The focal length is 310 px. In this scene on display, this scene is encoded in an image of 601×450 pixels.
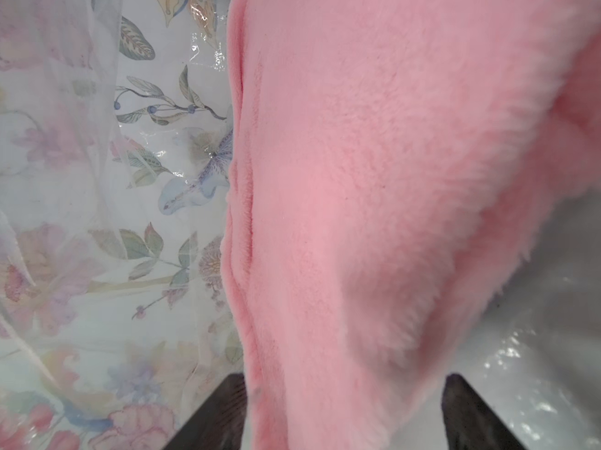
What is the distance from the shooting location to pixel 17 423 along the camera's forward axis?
1.613ft

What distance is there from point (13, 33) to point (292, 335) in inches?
22.18

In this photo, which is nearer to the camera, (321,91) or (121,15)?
(321,91)

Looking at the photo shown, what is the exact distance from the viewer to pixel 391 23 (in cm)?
9.9

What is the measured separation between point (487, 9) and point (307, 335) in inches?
5.32

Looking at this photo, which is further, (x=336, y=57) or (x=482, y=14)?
(x=336, y=57)

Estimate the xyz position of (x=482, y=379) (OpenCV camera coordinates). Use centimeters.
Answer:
(6.7, 5.3, 10.6)

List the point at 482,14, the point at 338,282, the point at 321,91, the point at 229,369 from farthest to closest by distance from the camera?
the point at 229,369 → the point at 321,91 → the point at 338,282 → the point at 482,14

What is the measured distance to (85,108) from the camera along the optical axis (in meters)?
0.50

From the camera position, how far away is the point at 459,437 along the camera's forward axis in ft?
0.26

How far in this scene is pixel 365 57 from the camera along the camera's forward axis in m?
0.12

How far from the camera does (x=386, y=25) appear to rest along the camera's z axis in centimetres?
10.2

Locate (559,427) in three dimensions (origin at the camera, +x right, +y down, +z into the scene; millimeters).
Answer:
(76, 56, 82)

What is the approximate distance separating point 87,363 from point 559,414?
600mm

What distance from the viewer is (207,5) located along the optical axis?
0.54 m

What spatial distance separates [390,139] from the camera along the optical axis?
9.6 cm

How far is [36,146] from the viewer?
483mm

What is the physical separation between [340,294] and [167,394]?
0.55 m

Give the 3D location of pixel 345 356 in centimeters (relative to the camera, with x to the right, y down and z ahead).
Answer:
(1.7, 4.6, 11.5)

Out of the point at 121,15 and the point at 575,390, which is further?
the point at 121,15

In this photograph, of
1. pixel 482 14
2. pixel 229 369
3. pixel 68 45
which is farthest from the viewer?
pixel 229 369

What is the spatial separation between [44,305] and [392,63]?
1.893ft

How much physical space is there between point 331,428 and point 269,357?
8.9cm
